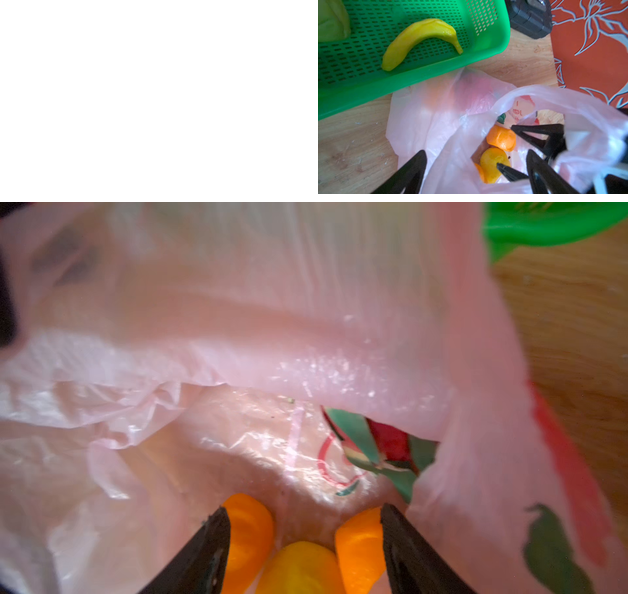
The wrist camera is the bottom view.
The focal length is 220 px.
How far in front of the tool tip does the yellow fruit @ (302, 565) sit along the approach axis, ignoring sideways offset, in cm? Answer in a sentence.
Depth-wise, along the approach, the yellow fruit @ (302, 565) lies in front of the fingers by 2.5 cm.
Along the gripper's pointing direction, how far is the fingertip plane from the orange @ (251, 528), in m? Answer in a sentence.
To be level with the orange @ (251, 528), the gripper must still advance 0.044 m.
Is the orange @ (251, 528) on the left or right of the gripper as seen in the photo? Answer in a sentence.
In this image, the orange @ (251, 528) sits on the gripper's left.
